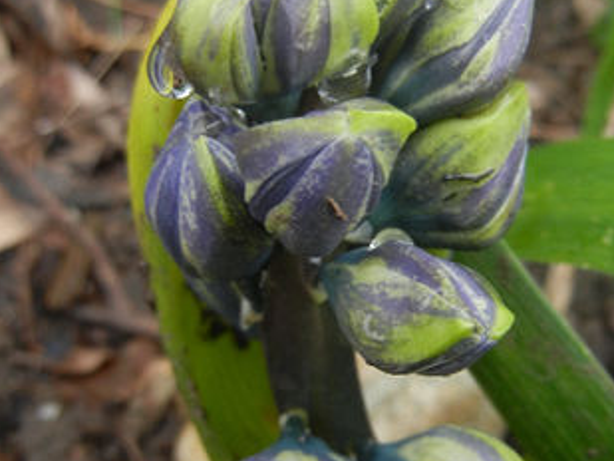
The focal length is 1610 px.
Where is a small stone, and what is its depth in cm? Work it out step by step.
Pixel: (426, 404)
Opposite edges: (366, 398), (499, 414)
Apparent size = √((499 − 366)² + (414 − 398)²) = 134 px
Physical size ≈ 2.1 cm
Distance from the camera = focal length × physical size / apparent size = 1610 × 2.1 / 134 = 25.2 cm
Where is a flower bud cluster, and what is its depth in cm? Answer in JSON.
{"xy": [360, 169], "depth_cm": 15.5}
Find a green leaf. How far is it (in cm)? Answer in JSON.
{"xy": [183, 322], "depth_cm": 19.5}
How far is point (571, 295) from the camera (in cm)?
28.9
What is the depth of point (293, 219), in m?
0.159
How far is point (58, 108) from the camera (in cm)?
31.6
